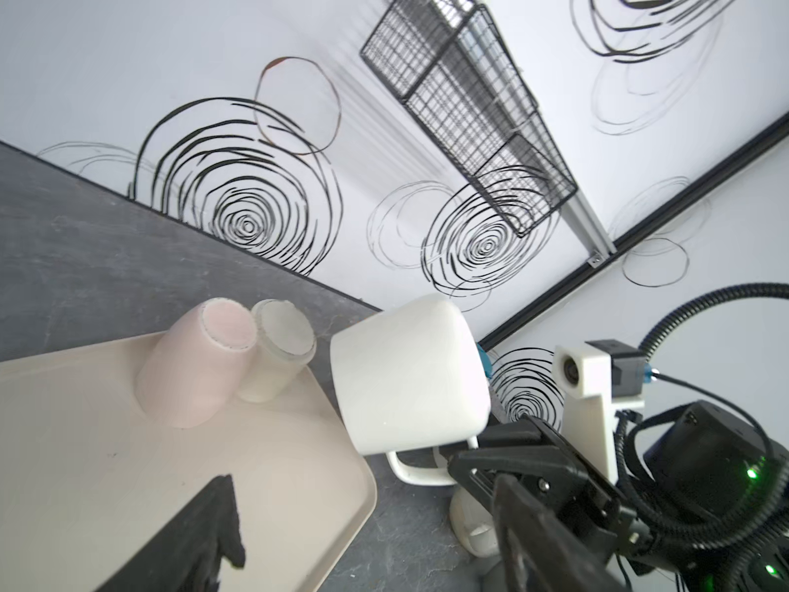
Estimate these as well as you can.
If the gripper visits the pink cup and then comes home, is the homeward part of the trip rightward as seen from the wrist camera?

Yes

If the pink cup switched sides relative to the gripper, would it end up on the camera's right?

Yes

